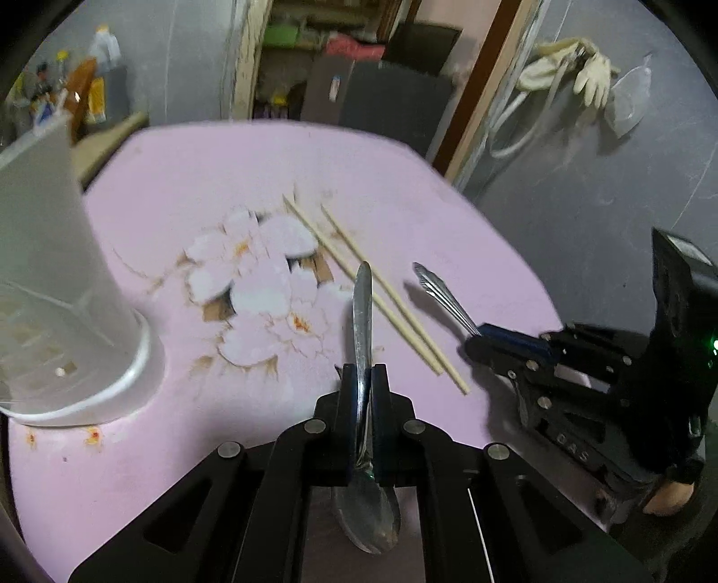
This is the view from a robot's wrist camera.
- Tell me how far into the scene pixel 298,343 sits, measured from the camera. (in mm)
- ~146 millimetres.
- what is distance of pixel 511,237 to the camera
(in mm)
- ~812 millimetres.
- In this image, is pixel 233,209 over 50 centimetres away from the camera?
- No.
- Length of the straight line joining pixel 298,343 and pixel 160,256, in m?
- ~0.122 metres.
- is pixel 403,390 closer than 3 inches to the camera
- No.
